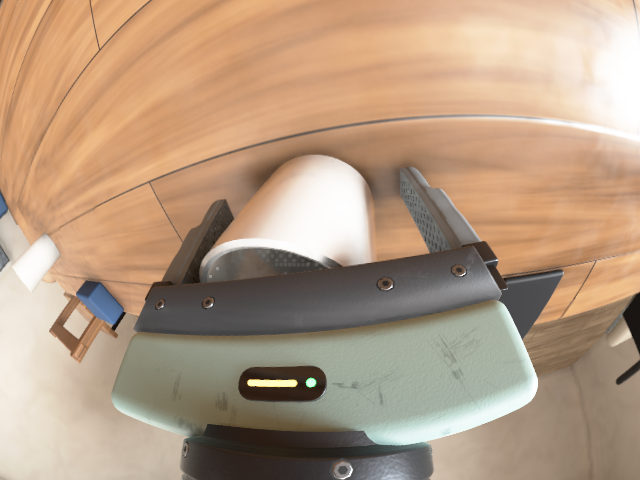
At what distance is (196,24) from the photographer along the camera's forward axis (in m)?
0.10

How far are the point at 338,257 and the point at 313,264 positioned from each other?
9.5 cm

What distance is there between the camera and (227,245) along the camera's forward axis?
0.08m

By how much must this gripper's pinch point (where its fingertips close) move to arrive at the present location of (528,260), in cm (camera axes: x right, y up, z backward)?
(19.3, -4.6, -1.4)

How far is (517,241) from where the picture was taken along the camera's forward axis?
0.15 meters

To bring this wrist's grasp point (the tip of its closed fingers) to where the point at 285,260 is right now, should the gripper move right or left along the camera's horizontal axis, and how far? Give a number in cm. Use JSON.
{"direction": "left", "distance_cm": 1.9}

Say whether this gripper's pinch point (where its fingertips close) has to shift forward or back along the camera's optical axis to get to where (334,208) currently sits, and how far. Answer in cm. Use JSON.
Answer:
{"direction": "back", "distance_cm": 5.1}

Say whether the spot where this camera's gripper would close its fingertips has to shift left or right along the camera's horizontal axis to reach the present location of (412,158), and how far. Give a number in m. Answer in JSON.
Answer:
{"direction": "right", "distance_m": 0.062}

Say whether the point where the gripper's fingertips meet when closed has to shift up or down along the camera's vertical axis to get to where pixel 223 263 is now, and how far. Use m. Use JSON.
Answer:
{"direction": "down", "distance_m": 0.039}

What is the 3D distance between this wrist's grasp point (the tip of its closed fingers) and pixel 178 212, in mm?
135

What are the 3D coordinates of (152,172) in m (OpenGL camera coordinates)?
(-0.148, 0.059, -0.175)

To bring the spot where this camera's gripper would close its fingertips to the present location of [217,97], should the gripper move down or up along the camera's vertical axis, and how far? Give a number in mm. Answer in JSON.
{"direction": "up", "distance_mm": 64}

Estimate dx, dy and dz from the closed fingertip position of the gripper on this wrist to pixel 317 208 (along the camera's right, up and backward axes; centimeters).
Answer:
(0.4, -1.6, 5.6)

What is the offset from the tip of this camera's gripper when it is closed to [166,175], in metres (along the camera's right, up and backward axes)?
(-0.126, 0.027, -0.025)

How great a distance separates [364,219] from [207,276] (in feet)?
0.24

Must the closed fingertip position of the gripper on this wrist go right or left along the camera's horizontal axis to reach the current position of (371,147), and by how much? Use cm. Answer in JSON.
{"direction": "right", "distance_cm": 3.6}

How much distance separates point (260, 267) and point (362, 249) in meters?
0.08

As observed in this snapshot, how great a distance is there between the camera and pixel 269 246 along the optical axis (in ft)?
0.25

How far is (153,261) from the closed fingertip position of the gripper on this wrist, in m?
0.24

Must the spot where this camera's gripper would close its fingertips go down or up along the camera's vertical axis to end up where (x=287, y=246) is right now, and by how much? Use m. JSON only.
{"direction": "down", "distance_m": 0.030}
